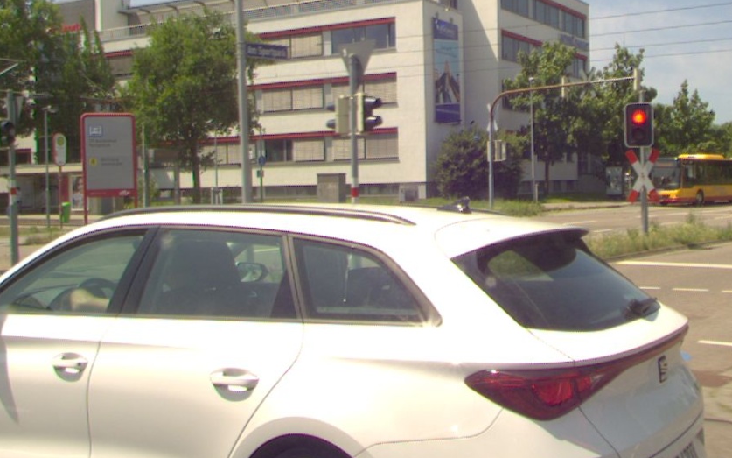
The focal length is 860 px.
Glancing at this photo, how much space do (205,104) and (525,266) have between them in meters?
45.4

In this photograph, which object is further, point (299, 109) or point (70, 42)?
point (70, 42)

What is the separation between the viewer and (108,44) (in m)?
63.7

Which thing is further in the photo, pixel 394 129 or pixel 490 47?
pixel 490 47

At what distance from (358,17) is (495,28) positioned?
9261 millimetres

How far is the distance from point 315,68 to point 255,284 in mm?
51606

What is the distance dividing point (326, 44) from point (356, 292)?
171ft

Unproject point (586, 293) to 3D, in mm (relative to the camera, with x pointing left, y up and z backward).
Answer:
(-744, -211, -2858)

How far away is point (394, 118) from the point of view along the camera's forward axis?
51418 mm

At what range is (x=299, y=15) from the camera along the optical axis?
179 ft

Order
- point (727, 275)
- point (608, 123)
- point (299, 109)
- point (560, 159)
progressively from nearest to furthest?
point (727, 275)
point (608, 123)
point (299, 109)
point (560, 159)

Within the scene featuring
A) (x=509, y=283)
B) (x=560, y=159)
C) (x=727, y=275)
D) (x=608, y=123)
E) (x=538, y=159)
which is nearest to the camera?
(x=509, y=283)

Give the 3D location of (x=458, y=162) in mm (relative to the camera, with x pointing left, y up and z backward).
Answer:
(-5342, 3701, -48891)

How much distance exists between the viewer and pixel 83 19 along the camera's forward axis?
196 ft

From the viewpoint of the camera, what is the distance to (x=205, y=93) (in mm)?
45222

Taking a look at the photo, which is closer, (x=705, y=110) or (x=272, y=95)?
(x=272, y=95)

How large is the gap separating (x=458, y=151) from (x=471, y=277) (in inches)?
1835

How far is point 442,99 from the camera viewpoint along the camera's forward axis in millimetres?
51823

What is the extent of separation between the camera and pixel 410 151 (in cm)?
5097

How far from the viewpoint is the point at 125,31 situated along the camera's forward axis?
68.0 m

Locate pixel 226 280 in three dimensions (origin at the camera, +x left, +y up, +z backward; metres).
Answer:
(0.62, -0.22, -3.93)

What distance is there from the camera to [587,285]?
2.95 metres

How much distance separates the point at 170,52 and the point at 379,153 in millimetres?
13972
